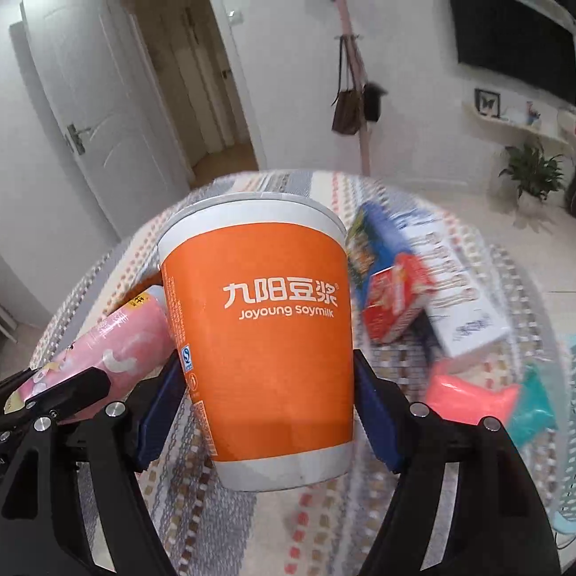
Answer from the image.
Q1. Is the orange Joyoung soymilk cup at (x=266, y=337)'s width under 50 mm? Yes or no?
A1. No.

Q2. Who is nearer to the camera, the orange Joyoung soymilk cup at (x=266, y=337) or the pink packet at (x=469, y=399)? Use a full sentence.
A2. Of the two, the orange Joyoung soymilk cup at (x=266, y=337) and the pink packet at (x=469, y=399), the one nearest the camera is the orange Joyoung soymilk cup.

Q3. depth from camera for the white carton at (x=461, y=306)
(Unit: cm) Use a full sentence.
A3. The white carton at (x=461, y=306) has a depth from the camera of 14.6 cm.

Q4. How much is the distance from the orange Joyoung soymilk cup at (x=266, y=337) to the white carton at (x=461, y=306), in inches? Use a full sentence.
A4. Going straight from the orange Joyoung soymilk cup at (x=266, y=337) to the white carton at (x=461, y=306) covers 5.5 in.

